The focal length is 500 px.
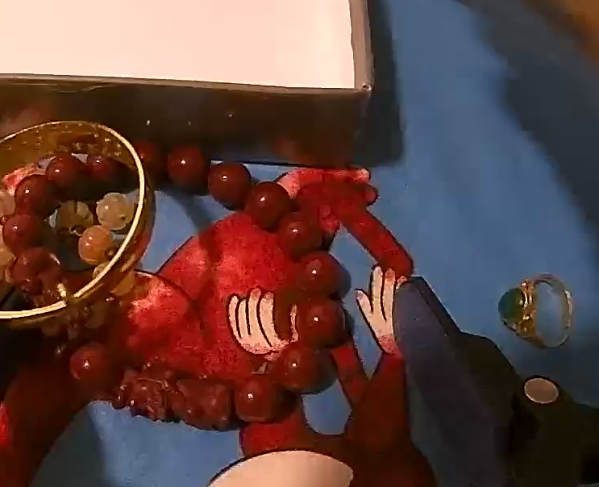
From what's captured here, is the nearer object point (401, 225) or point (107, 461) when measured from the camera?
point (107, 461)

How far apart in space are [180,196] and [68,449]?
0.074 m

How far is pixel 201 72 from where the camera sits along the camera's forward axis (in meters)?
0.155

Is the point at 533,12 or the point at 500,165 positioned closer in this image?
the point at 500,165

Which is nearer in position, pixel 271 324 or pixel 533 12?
pixel 271 324

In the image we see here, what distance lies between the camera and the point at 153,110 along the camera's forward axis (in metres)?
0.121

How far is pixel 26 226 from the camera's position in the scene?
0.104m

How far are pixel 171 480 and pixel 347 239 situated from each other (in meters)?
0.076

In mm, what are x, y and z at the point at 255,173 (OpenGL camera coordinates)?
(-12, 20, -140)

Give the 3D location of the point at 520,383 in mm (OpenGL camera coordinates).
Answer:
(41, -26, -82)

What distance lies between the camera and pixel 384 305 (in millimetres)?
127

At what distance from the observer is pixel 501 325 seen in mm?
128

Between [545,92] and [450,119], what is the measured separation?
0.171ft

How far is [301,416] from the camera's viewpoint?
11.2 centimetres

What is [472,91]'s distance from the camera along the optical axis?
0.169m

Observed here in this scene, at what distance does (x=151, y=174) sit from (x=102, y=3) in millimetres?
90

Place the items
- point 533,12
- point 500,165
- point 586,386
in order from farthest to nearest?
point 533,12
point 500,165
point 586,386

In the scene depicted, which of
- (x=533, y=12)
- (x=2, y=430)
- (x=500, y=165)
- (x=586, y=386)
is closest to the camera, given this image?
(x=2, y=430)

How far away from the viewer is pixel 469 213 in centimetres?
14.4

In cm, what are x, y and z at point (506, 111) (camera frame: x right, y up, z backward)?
(7.7, 4.5, -16.7)

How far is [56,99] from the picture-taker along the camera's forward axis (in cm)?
11.5

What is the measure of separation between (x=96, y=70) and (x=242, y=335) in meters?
0.101

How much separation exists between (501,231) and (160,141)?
10.4cm
